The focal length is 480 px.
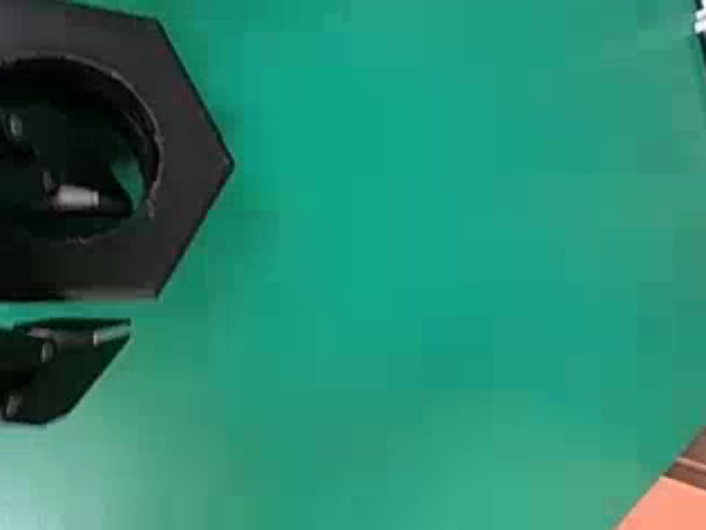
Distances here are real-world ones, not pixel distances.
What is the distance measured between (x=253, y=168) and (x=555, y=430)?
23.3 centimetres

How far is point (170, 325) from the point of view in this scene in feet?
0.598

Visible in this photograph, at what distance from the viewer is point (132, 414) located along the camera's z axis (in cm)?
17.4

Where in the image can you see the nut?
[186,162]

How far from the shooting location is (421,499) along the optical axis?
24.1 centimetres

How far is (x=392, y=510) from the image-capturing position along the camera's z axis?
232 mm

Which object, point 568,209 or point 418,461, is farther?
point 568,209

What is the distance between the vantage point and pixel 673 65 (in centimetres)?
37.2

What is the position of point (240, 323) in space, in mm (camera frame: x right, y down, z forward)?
(-47, 24, 196)

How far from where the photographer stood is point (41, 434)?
160 mm

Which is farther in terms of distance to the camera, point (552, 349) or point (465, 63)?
point (552, 349)

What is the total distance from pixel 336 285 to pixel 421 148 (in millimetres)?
85

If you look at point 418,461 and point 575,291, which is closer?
point 418,461

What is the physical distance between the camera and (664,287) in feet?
1.176

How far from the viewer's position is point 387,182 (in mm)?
236

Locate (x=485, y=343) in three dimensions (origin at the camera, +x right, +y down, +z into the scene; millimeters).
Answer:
(72, 43, 267)

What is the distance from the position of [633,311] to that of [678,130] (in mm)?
147

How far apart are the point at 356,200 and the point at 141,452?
0.139 meters
